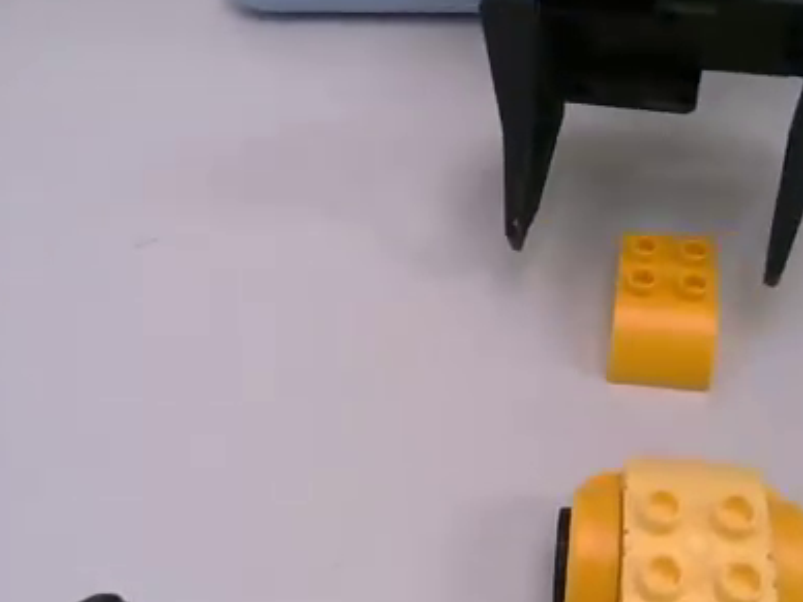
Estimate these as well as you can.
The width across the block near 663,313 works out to 3.2 cm.
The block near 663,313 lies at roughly 24.5 cm from the camera.
